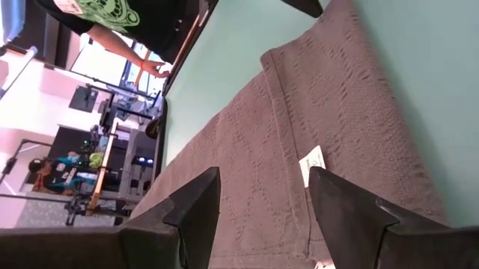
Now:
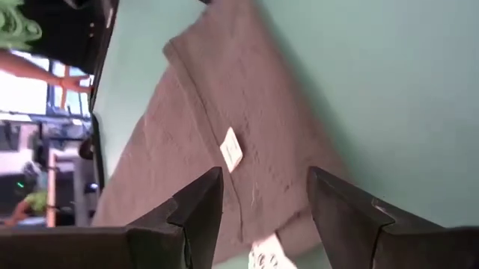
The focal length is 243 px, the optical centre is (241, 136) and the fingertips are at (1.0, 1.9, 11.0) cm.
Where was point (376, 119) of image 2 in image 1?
out of view
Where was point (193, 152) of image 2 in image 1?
[265, 158]
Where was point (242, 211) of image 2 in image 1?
[312, 227]
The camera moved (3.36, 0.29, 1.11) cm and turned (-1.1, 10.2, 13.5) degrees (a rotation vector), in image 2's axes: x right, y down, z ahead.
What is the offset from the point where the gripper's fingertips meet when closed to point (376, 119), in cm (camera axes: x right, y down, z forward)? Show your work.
Match in image 1: out of view, so can't triangulate
Depth ≈ 13.5 cm
Right of the camera = (x - centre x) * depth / focal length = (376 - 241) * 13.5 / 243 = 7.5 cm
Down from the camera = (y - centre y) * depth / focal length = (119 - 136) * 13.5 / 243 = -0.9 cm
From the fingertips = (right, down, depth) - fingertips = (7.5, -0.9, 13.5) - (1.0, 1.9, 11.0) = (6.5, -2.8, 2.5) cm
If I closed now, would that point be between the fingertips? no
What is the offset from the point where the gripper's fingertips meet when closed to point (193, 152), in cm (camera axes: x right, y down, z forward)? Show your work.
Match in image 1: (265, 158)
Lens distortion: small
Without the rotation = (265, 158) rotated by (1.1, -10.2, -13.5) degrees = (226, 152)
Disparity in x = 226 - 193 = 33 px
Pixels from centre = 226 - 241 = -15 px
Depth = (focal length * move right - pixels from centre * move ahead) / disparity = (243 * 3.36 - (-15) * 1.11) / 33 = (816.48 - (-16.65)) / 33 = 833.13 / 33 = 25.2 cm
Right of the camera = (x - centre x) * depth / focal length = (193 - 241) * 25.2 / 243 = -5.0 cm
Down from the camera = (y - centre y) * depth / focal length = (152 - 136) * 25.2 / 243 = 1.7 cm
From the fingertips = (right, down, depth) - fingertips = (-5.0, 1.7, 25.2) - (1.0, 1.9, 11.0) = (-6.0, -0.2, 14.2) cm
If I closed now, would that point be between the fingertips? no
